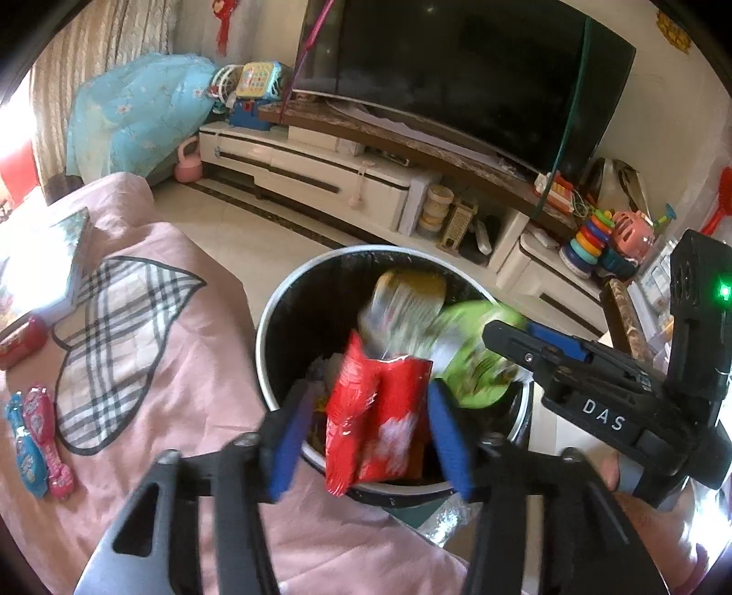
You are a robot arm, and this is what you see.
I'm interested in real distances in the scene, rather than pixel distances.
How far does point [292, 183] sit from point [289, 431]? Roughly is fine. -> ~1.14 metres
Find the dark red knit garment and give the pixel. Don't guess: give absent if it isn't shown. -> absent
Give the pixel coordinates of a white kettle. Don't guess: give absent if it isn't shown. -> absent
